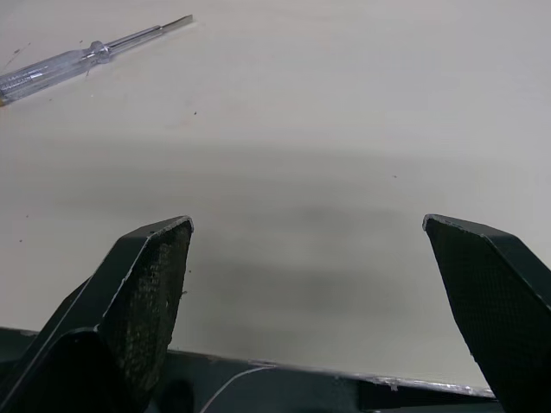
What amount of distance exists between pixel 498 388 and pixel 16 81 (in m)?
0.256

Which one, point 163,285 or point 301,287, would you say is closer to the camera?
point 163,285

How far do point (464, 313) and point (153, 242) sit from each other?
0.074m

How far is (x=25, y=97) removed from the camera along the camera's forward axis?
188 millimetres

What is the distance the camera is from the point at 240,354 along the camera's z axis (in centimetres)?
10.6

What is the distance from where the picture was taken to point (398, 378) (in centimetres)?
9.8

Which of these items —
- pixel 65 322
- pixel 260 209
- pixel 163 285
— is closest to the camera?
pixel 65 322

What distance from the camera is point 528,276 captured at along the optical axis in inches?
2.40

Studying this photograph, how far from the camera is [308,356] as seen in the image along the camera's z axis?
106 millimetres

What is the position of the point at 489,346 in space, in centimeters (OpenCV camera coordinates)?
(4.5, 3.0, 7.0)

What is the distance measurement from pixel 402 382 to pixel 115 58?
8.77 inches

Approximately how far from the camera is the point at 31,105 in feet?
0.606

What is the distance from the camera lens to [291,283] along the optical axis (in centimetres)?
11.8

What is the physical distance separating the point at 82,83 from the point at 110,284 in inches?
7.02

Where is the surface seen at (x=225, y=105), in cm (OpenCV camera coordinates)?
(-2.7, -5.4, 18.1)

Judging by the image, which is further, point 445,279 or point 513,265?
point 445,279

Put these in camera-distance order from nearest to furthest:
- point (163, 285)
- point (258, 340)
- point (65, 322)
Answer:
point (65, 322) → point (163, 285) → point (258, 340)

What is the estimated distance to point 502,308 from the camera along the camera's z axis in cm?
6.6

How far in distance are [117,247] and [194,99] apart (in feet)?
0.444

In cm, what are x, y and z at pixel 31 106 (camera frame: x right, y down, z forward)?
(-13.4, -5.5, 18.4)

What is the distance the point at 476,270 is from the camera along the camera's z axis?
0.075 metres

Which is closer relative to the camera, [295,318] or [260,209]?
[295,318]

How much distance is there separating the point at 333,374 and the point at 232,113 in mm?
132
